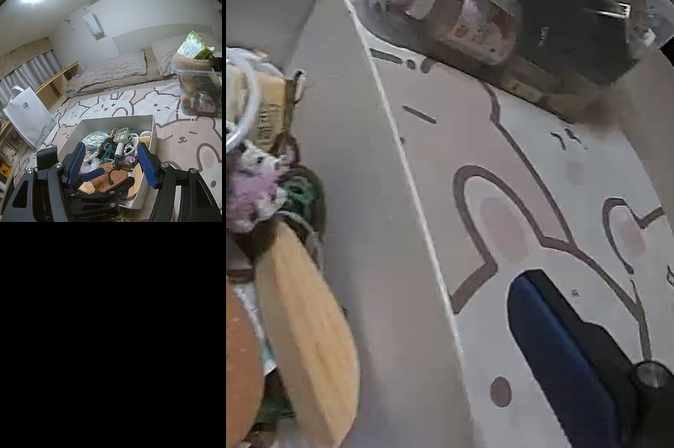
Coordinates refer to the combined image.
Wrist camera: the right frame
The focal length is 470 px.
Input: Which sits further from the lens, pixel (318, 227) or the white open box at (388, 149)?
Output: pixel (318, 227)
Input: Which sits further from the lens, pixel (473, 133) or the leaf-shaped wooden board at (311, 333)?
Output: pixel (473, 133)
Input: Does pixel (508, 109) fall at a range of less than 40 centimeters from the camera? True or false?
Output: false
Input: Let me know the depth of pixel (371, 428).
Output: 0.183 meters
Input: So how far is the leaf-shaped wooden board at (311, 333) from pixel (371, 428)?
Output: 0.049 meters
